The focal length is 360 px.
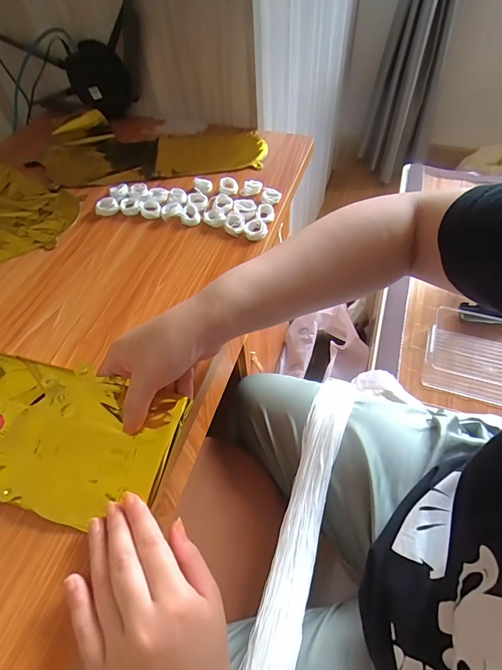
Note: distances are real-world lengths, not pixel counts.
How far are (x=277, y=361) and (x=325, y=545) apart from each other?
56.5 centimetres

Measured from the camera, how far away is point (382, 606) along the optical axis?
0.37m

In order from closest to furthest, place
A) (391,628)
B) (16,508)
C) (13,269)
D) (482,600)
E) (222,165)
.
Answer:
(482,600), (16,508), (391,628), (13,269), (222,165)

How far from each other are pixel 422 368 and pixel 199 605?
0.64m

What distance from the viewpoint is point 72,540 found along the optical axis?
27.6 cm

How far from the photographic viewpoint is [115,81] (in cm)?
62.4

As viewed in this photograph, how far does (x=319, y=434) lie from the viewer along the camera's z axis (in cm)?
50.7

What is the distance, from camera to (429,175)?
1056mm

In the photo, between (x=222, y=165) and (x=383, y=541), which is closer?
(x=383, y=541)

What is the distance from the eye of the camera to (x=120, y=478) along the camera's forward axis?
300 mm

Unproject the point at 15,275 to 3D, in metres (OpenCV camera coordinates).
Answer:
(-0.297, -0.075, 0.452)

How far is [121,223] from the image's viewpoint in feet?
1.62

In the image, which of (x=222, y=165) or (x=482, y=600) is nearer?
(x=482, y=600)

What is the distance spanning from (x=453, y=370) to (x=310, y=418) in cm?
37.4

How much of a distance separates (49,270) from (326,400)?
1.381 ft

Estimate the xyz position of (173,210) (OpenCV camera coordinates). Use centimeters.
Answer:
(-10.7, -17.2, 49.5)

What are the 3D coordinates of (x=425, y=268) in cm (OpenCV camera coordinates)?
(17.0, -6.5, 34.9)

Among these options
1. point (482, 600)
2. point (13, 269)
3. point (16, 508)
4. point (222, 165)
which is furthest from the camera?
point (222, 165)

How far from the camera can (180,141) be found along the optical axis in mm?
619

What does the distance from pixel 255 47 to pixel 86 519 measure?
2.155 ft

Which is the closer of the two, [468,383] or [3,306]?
[3,306]

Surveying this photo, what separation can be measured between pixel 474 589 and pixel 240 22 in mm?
727

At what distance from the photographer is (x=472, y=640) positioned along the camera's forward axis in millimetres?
257
